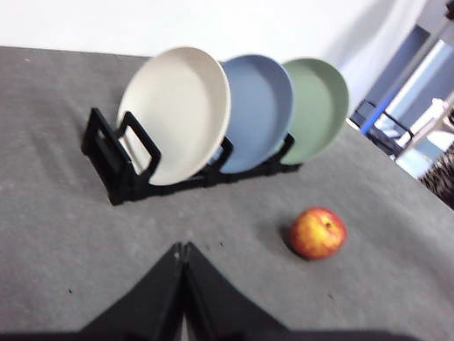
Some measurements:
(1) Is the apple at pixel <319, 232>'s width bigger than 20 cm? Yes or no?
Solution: no
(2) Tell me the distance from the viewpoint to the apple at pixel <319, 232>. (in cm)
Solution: approximately 55.7 cm
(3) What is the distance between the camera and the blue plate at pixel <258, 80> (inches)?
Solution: approximately 25.7 in
